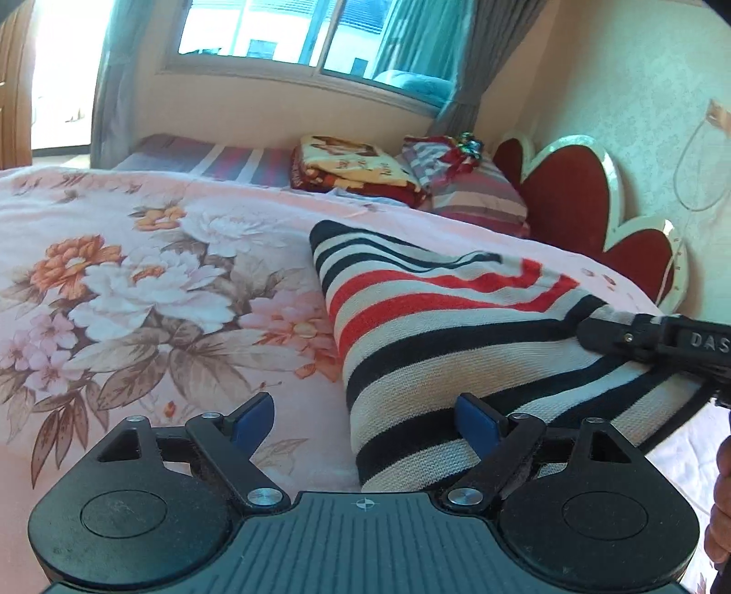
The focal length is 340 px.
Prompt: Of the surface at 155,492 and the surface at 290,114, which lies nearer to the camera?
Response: the surface at 155,492

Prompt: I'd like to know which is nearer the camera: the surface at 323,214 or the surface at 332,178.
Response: the surface at 323,214

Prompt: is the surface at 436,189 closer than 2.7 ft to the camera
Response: nope

